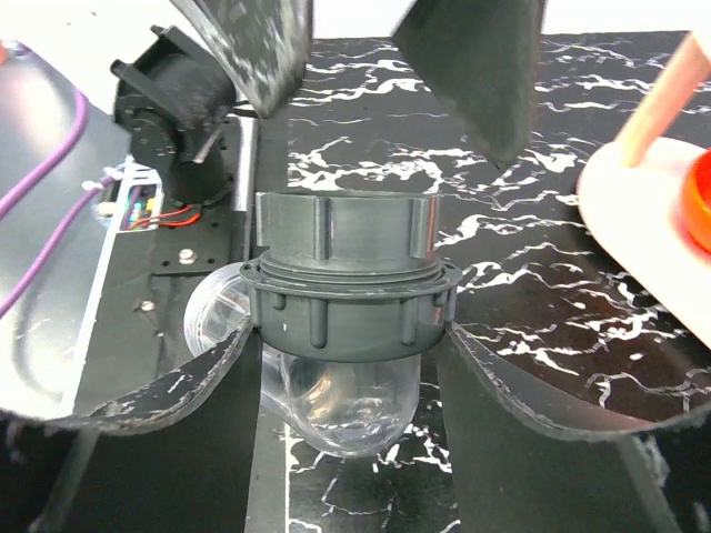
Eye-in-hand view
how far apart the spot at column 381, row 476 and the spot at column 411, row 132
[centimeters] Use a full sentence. The 3D distance between the spot at column 381, row 476 and the spot at column 411, row 132 comes to 35.4 cm.
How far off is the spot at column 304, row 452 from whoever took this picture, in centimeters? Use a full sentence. In this image, the depth of the spot at column 304, row 452 is roughly 31.9 cm.
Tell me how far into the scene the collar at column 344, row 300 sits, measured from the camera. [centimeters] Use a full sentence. The camera is separated from the collar at column 344, row 300 by 10.8 cm.
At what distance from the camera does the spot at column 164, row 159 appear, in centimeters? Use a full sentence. The depth of the spot at column 164, row 159 is 34.0 cm.
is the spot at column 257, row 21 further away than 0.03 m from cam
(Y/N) Y.
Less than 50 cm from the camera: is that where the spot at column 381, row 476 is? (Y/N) Y.
